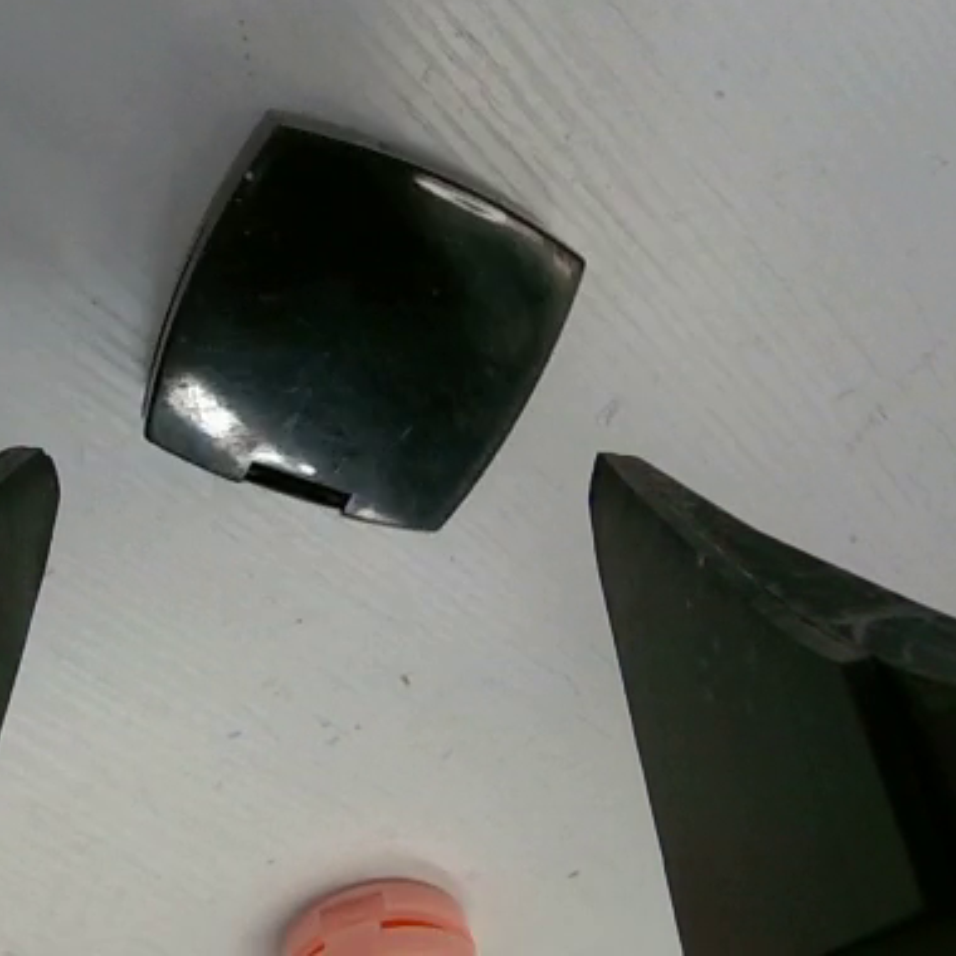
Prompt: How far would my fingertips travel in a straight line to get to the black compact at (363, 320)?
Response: 35 mm

